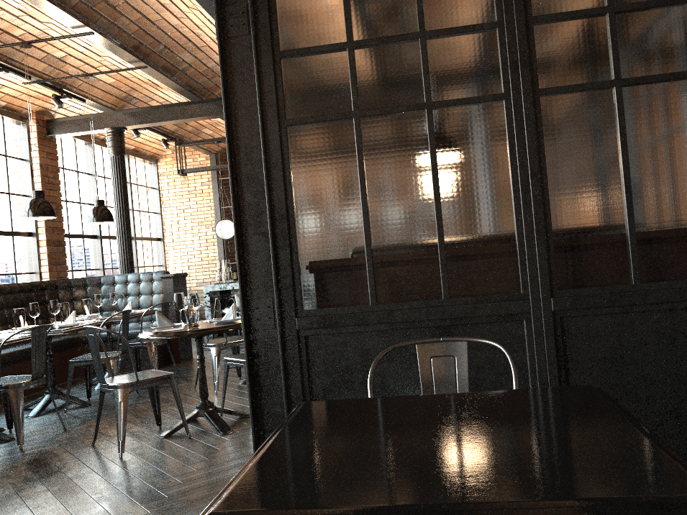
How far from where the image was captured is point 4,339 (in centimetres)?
498

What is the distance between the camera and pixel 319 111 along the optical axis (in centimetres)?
277

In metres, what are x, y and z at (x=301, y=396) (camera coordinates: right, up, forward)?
(-0.18, -0.60, 2.77)

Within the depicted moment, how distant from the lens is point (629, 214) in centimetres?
258

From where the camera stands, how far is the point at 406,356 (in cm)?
273

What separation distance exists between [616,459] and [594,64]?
1959mm

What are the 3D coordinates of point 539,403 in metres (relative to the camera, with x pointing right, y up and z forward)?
(0.48, -0.36, 1.56)

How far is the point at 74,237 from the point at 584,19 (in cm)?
900

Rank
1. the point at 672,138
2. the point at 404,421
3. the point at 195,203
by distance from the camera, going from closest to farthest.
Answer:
the point at 404,421, the point at 672,138, the point at 195,203

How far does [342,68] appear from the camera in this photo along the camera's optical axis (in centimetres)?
276

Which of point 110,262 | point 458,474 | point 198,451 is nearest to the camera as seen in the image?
point 458,474

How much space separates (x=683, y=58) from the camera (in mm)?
2557

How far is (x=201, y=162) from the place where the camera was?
12897 mm

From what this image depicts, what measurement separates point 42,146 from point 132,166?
313cm

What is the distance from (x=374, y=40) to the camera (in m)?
2.72

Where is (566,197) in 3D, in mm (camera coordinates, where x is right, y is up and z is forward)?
(922, 248, 2629)

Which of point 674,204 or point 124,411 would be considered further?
point 124,411

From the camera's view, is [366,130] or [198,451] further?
[198,451]

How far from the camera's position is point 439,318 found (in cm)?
268

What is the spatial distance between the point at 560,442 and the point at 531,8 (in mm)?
1994

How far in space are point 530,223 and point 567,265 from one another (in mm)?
234

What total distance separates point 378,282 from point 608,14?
1.45 m

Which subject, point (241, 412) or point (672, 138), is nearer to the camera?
point (672, 138)
